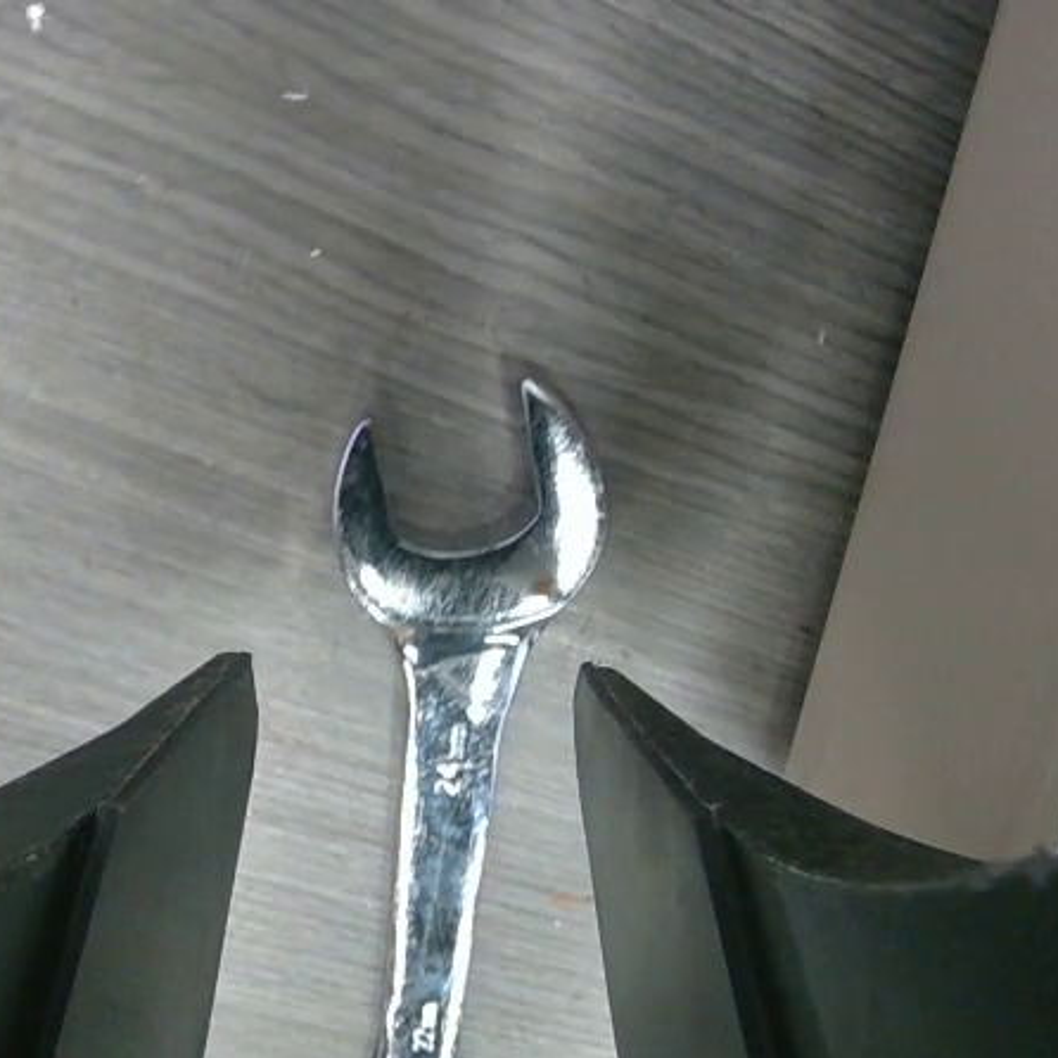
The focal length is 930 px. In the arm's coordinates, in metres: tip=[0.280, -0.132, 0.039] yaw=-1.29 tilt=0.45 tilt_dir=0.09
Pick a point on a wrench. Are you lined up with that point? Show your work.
Wrench: at (463, 615)
Where the gripper would land: (401, 609)
Error right in the picture ~ 0.011 m
Error up in the picture ~ -0.001 m
Picture right, in the arm's axes = (cos(yaw), sin(yaw)) = (cos(-1.29), sin(-1.29)) = (0.277, -0.961)
Picture up, in the arm's axes = (-sin(yaw), cos(yaw)) = (0.961, 0.277)
Move = error right * picture right + error up * picture up = 0.011 * (0.277, -0.961) + (-0.001) * (0.961, 0.277) = (0.002, -0.011) m
Goal = tip + move = (0.280, -0.132) + (0.002, -0.011) = (0.282, -0.143) m
Distance to move = sqrt(0.002**2 + (-0.011)**2) = 0.011 m
Lined up (within 0.02 m)? 0.011 < 0.02, so yes
